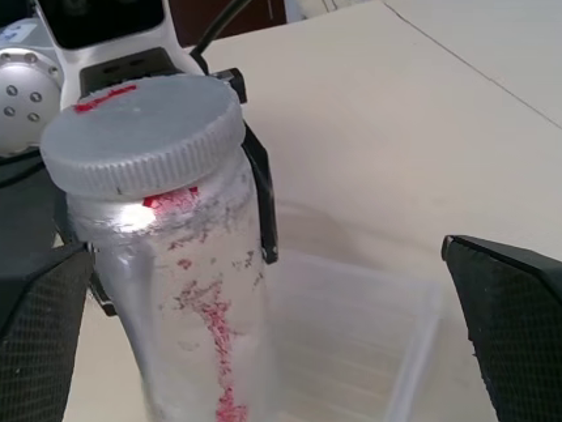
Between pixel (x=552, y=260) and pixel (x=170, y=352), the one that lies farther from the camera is pixel (x=170, y=352).
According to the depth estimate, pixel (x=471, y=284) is 9.7 cm from the camera.
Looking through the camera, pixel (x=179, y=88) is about 13.1 cm away.
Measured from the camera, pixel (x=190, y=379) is 13.8 cm away.
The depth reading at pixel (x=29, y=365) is 6.8 cm.
